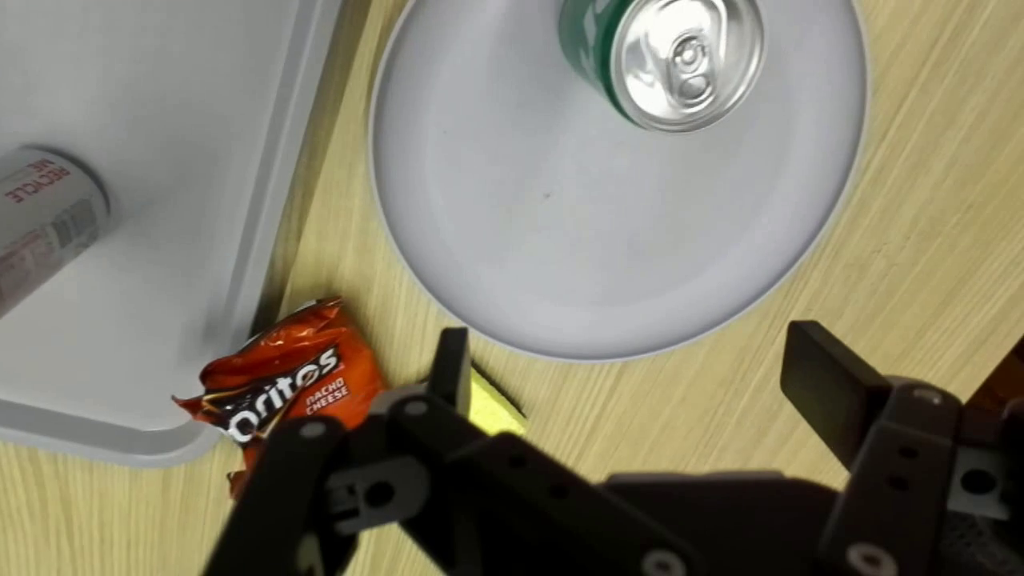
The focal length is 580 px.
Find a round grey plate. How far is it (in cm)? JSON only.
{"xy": [609, 240], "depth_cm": 34.9}
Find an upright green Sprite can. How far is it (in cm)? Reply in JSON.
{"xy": [688, 65], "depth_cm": 20.0}
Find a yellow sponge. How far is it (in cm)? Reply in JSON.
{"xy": [494, 406], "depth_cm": 38.7}
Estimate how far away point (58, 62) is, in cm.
27.8
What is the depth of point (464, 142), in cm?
31.2
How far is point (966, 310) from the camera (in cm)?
40.3
